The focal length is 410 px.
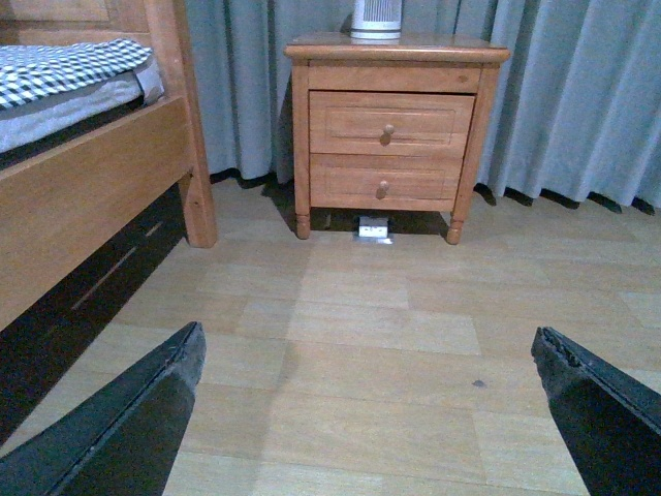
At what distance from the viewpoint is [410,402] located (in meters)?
0.695

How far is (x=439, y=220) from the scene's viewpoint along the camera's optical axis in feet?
4.156

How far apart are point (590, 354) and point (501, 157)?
1323 mm

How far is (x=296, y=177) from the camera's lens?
3.451ft

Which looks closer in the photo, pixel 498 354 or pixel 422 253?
pixel 498 354

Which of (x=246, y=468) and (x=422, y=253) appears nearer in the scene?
(x=246, y=468)

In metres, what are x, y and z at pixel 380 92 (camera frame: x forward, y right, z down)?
(0.936, 0.115, -0.367)

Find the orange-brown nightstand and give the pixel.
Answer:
(397, 50)

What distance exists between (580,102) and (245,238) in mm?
1043

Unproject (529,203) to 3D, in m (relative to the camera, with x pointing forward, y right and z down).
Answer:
(1.391, 0.675, -0.172)

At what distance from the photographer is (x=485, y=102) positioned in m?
0.924

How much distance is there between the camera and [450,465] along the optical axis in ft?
1.967

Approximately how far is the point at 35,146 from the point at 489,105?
868mm

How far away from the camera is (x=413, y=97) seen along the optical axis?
0.937 metres

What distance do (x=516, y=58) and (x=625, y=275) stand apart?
0.643 metres

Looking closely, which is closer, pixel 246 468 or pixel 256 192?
pixel 246 468

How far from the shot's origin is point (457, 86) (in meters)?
0.908

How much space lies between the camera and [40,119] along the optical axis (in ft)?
1.838
